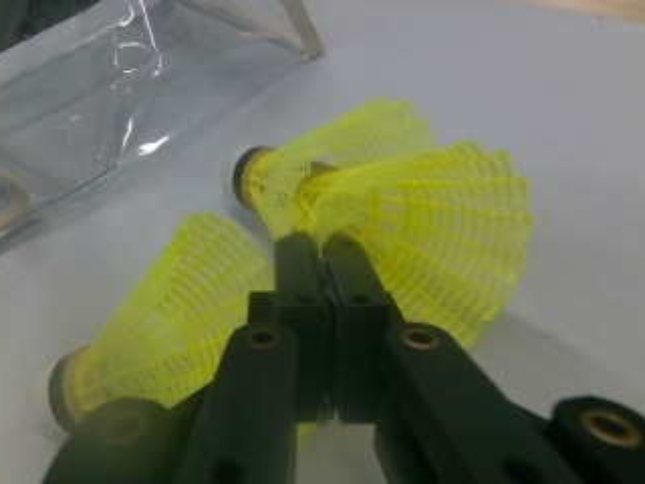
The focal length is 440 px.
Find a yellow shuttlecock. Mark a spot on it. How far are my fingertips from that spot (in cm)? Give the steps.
Where the fingertips would meet: pixel (309, 274), depth ≈ 11.2 cm
Yellow shuttlecock: pixel (428, 202), depth ≈ 12.6 cm
Ahead = object depth - fingertip depth = 12.6 - 11.2 = 1.4 cm
Right of the fingertips ≈ 3.5 cm
Down from the fingertips ≈ -2.0 cm
Distance = √(ahead² + right² + down²) = √(1.4² + 3.5² + (-2.0)²) = 4.3 cm
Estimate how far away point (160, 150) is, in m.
0.233
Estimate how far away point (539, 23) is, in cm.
22.1
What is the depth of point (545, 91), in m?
0.188
